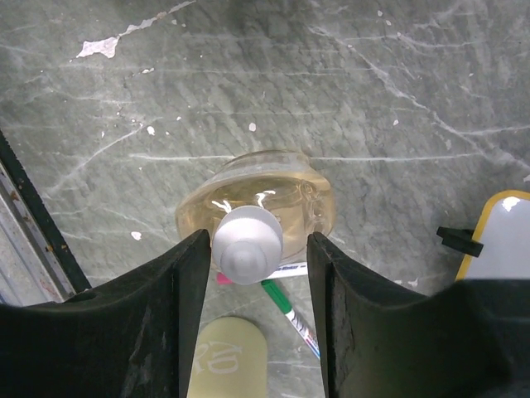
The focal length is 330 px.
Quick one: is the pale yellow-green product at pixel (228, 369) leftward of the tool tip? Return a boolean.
True
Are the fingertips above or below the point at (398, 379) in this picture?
Above
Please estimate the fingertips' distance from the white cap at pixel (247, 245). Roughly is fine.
2 cm
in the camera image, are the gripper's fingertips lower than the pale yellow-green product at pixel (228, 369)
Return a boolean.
False
